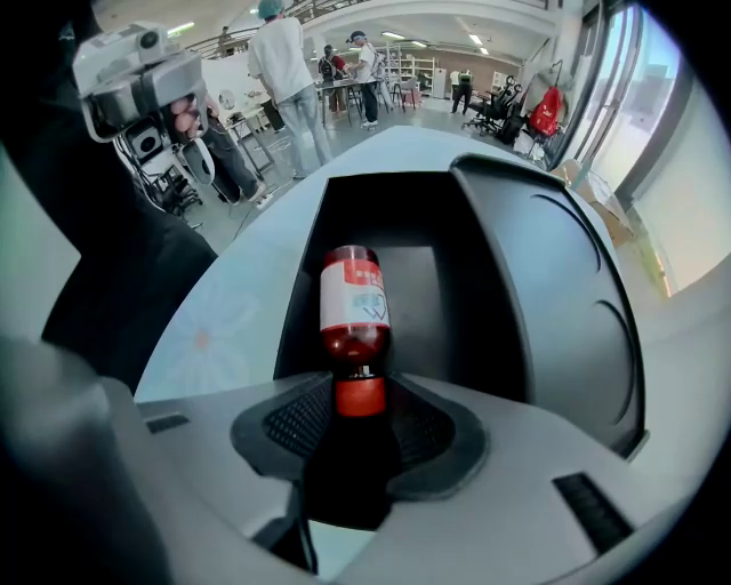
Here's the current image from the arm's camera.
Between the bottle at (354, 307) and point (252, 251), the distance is 6.9 in.
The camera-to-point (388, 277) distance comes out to 5.8 in.
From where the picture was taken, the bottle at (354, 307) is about 4.0 in away.
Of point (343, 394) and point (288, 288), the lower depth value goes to point (343, 394).
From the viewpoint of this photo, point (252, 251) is 7.7 in away.
